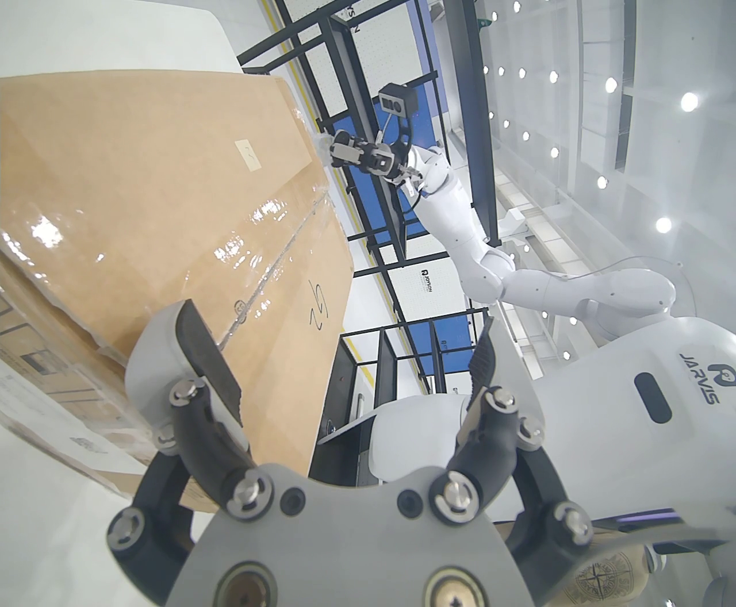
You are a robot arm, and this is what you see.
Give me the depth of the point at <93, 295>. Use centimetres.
around 8.2cm

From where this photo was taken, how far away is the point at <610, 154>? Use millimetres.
around 3443mm

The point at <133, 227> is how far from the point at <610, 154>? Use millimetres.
around 5304mm

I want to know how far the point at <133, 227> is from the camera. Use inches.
around 3.9in

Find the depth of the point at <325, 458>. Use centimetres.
around 80.2cm

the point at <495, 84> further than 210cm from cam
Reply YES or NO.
YES

